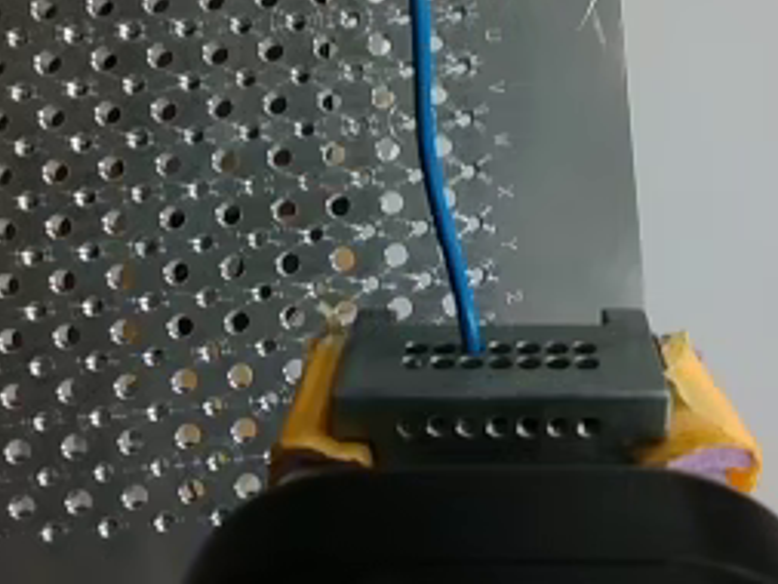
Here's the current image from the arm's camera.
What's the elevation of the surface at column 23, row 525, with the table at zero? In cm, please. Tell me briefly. The surface at column 23, row 525 is 1.8cm above the table.
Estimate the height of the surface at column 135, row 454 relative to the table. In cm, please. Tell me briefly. The surface at column 135, row 454 is 1.7cm above the table.
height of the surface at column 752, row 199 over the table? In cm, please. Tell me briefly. Measured up from the table, the surface at column 752, row 199 is at 0.0cm.
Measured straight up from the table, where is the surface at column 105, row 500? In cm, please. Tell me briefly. Measured up from the table, the surface at column 105, row 500 is at 1.8cm.
